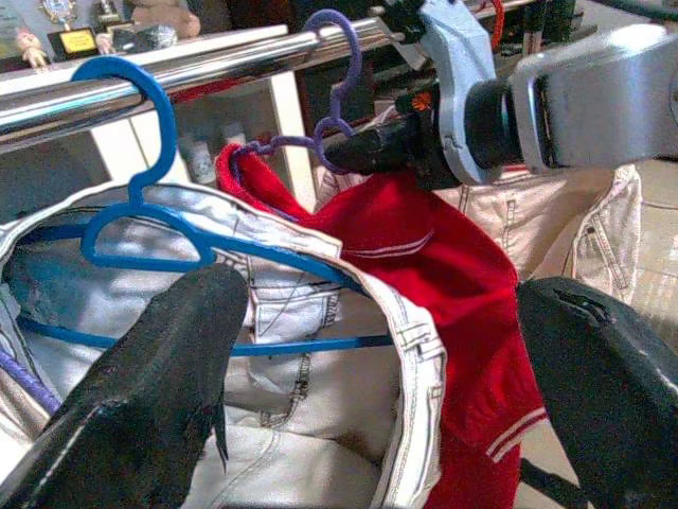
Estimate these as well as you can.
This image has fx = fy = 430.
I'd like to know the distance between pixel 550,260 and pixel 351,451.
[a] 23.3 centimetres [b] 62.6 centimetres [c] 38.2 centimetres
[c]
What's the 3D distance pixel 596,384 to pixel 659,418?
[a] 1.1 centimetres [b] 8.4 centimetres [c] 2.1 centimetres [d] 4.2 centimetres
[a]
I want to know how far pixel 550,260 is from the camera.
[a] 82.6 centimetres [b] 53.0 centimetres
[b]
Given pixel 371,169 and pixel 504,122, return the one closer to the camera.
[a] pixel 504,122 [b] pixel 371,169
[a]
